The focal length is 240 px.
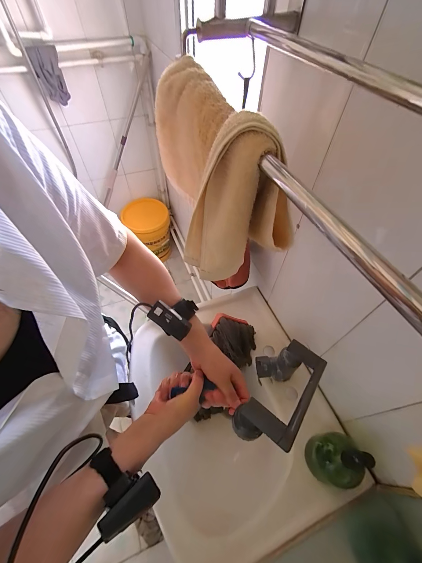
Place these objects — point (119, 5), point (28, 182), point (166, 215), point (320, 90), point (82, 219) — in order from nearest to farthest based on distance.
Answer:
point (28, 182), point (82, 219), point (320, 90), point (119, 5), point (166, 215)

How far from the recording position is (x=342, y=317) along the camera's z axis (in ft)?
1.792

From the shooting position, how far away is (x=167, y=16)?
2.492ft

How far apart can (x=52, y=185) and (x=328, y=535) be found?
0.727m

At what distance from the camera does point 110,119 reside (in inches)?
46.56

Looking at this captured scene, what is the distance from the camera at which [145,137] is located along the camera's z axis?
1265mm

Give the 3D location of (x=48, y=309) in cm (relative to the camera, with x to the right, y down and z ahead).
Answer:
(-14.3, 2.5, 21.5)

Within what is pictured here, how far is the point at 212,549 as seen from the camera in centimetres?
42.7

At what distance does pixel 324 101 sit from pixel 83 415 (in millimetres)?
593

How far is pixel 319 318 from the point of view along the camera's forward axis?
0.584 metres

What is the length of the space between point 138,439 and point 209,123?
1.382 ft

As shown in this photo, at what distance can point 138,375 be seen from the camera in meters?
0.603

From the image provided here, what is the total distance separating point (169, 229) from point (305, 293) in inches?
49.60

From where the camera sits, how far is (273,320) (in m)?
0.663

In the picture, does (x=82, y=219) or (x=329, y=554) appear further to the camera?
(x=329, y=554)

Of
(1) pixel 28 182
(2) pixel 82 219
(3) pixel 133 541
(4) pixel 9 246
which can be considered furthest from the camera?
(3) pixel 133 541

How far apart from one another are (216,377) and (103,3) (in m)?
1.312

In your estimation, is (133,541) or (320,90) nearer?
(320,90)

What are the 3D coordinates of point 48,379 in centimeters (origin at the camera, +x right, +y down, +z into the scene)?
(-16.6, 10.0, 24.8)

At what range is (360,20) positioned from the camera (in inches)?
12.54

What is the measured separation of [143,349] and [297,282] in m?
0.427

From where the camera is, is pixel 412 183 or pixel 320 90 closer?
pixel 320 90

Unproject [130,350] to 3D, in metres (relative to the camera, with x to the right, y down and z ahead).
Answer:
(-0.206, 0.177, 0.628)
